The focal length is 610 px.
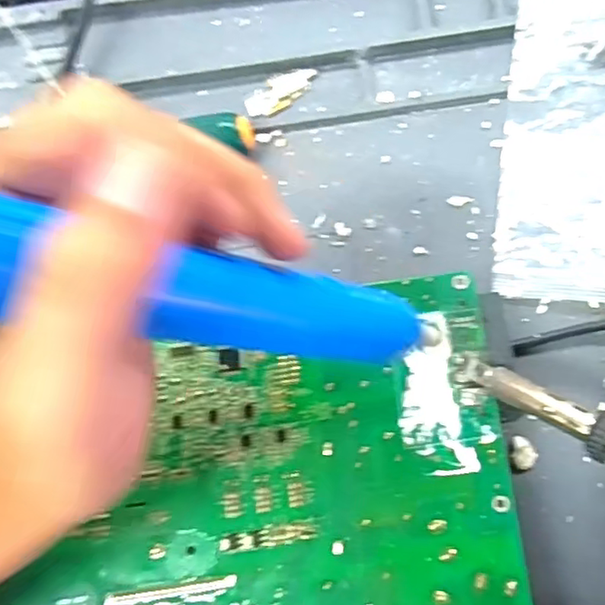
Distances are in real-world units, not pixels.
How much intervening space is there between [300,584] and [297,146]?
0.210m

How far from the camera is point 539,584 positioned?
0.242 m

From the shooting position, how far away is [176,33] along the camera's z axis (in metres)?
0.348

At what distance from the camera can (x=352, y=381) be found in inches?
9.85

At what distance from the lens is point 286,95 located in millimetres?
333

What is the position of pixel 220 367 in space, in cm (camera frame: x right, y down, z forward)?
(-3.1, 2.7, 26.0)

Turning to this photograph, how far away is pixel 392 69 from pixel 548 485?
0.226 m

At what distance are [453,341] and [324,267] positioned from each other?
0.084m

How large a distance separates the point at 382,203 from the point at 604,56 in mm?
137

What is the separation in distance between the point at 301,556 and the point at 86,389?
13.7cm

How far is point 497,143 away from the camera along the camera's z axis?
301 millimetres

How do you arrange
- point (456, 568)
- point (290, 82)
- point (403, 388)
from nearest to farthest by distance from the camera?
point (456, 568), point (403, 388), point (290, 82)

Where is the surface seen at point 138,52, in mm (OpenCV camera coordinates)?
(-81, -129, 345)

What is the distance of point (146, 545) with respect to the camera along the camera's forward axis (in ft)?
0.804

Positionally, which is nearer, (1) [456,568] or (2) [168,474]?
(1) [456,568]

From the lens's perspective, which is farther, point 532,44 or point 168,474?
point 532,44

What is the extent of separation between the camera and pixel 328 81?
33.1 cm

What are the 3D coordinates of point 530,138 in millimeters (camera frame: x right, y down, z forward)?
(116, -83, 297)

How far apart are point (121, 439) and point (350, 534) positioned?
0.388 feet

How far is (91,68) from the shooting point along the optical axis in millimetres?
349

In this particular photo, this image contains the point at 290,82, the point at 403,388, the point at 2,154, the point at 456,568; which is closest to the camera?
the point at 2,154

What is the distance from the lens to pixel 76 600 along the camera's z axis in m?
0.244

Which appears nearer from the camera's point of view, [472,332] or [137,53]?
[472,332]
